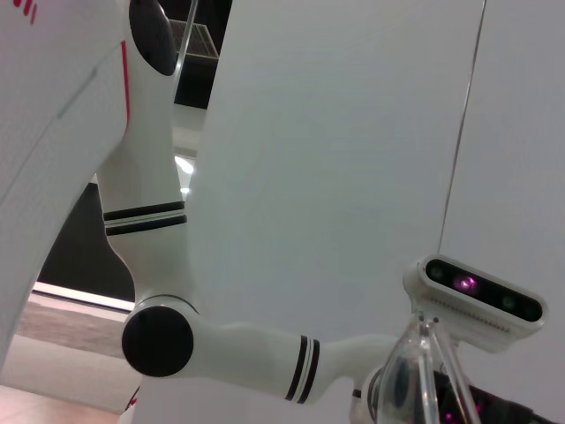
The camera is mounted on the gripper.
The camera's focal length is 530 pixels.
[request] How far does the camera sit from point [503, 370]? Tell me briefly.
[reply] In camera coordinates, point [503, 370] has a depth of 0.688 meters.
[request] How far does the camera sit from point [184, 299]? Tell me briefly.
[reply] In camera coordinates, point [184, 299] has a depth of 0.474 meters.
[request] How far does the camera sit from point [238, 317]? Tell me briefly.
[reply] In camera coordinates, point [238, 317] has a depth of 0.713 meters.
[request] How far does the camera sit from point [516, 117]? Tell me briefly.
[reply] In camera coordinates, point [516, 117] has a depth of 0.730 meters.
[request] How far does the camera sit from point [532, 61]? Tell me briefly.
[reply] In camera coordinates, point [532, 61] has a depth of 0.738 meters.
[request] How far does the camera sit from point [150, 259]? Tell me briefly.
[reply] In camera coordinates, point [150, 259] has a depth of 0.448 meters.
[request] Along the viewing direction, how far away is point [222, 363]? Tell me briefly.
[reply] The depth at point [222, 363] is 0.462 meters.
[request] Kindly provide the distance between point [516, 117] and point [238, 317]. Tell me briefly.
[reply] The Euclidean distance from point [516, 117] to point [238, 317] measures 0.461 meters.
